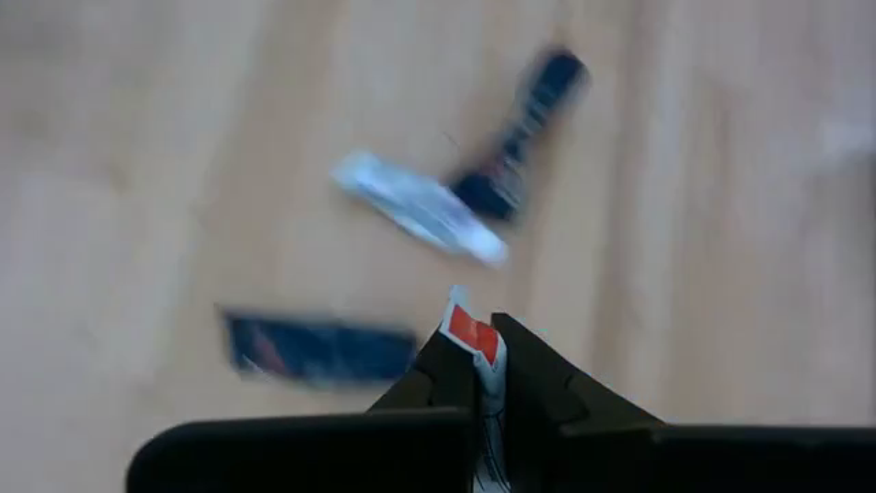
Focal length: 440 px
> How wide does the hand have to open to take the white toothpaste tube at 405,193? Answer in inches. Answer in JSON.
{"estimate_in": 1.3}
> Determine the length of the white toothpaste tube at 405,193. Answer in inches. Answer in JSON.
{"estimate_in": 4.6}
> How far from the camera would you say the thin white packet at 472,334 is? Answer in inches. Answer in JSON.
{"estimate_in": 3.5}
